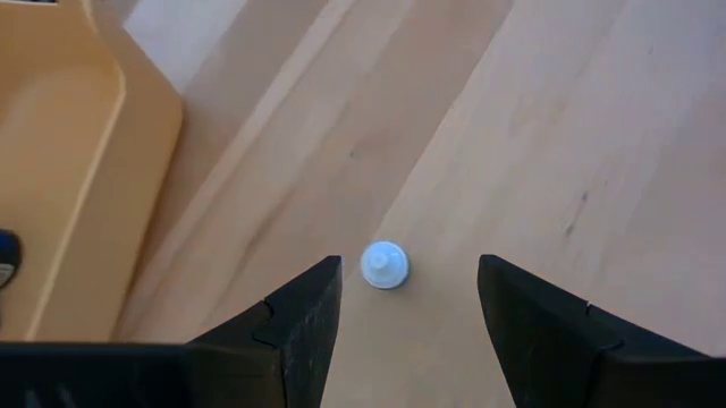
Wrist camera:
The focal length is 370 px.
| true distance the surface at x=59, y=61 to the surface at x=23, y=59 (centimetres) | 1.8 |
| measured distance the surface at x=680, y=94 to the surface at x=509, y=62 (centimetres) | 8.0 |
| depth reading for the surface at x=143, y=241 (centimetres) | 19.2 |
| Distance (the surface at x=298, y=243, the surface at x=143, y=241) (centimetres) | 8.5 |
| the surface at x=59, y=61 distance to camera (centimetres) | 21.6 |
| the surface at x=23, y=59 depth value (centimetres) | 21.2 |
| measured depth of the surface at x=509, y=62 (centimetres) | 19.0 |
